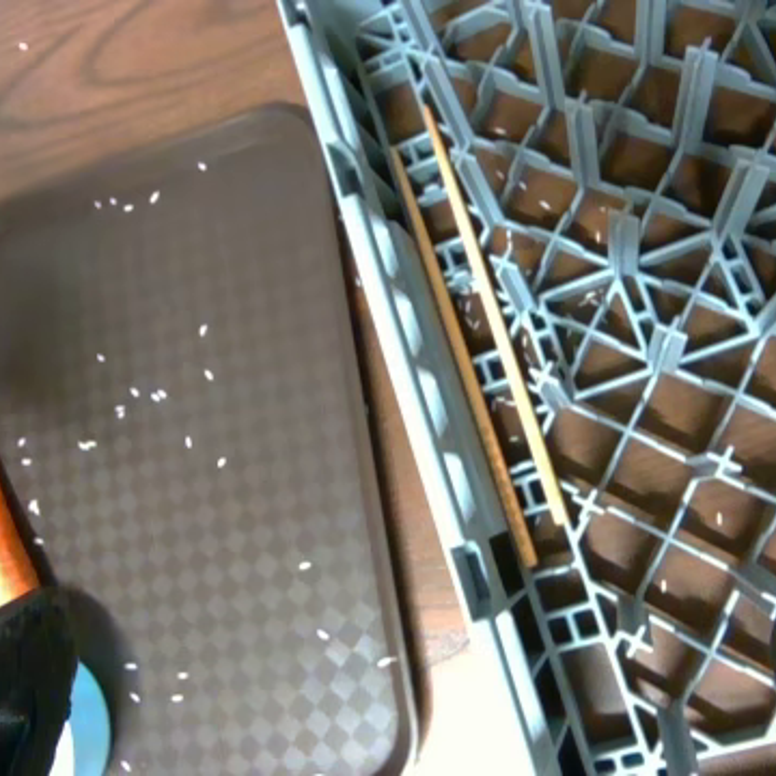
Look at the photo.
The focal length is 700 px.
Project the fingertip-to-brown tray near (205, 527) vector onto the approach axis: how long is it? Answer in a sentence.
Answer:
Ignoring sideways offset, the brown tray is ahead of the fingertips along the gripper's pointing direction by 10.7 in.
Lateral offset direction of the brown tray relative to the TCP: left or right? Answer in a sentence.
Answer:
Compared with the jaws, the brown tray is off to the left.
